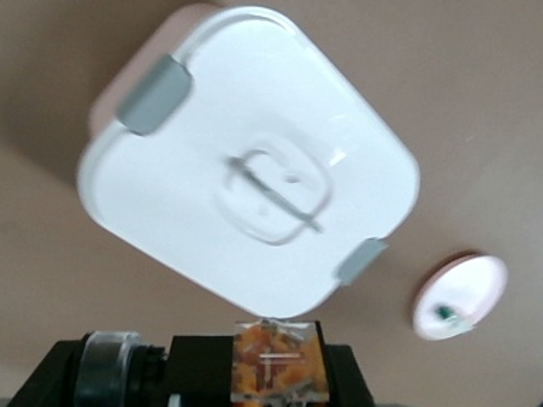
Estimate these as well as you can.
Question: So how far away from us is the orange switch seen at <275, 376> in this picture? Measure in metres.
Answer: 0.13m

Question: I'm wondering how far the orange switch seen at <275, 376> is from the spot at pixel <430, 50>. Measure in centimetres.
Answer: 65cm

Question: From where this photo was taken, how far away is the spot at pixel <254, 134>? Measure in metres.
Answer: 0.48m

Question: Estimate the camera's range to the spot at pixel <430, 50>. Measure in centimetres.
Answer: 71cm

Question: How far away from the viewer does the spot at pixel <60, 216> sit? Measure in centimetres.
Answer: 61cm

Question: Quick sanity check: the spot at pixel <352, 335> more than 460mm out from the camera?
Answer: yep

